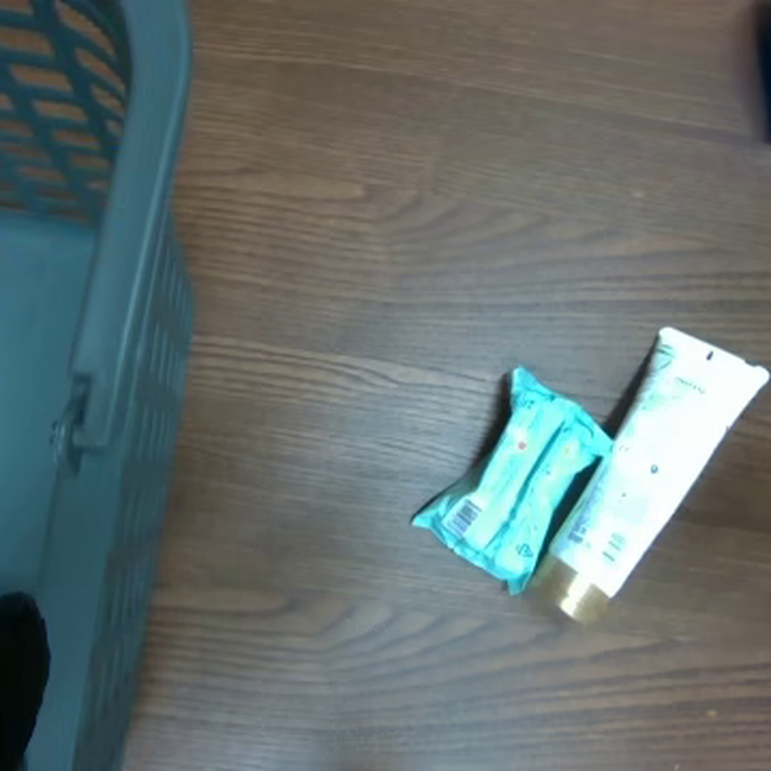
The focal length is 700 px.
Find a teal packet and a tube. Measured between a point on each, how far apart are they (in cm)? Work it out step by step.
Teal packet: at (487, 517), depth ≈ 44.2 cm
Tube: at (701, 386), depth ≈ 46.1 cm
Offset in the image plane ≈ 16.7 cm
Depth offset = 46.1 - 44.2 = 1.9 cm
Total distance = sqrt(offset in the image plane^2 + depth offset^2) = sqrt(16.7^2 + 1.9^2) = 16.8 cm
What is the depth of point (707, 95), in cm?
52.8
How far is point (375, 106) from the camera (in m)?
0.500
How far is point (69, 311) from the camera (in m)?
0.454
